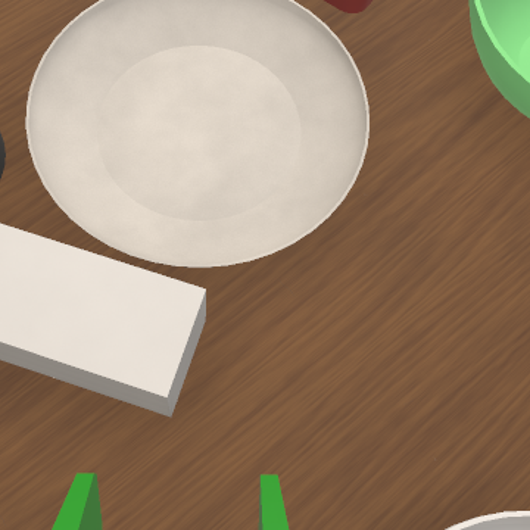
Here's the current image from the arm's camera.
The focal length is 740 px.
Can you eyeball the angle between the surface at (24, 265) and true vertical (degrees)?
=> 90
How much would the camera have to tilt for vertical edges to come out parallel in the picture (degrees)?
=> 68
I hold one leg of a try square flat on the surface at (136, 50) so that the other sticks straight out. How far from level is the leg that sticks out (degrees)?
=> 70
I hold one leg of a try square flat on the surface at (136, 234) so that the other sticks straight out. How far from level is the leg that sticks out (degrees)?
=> 63
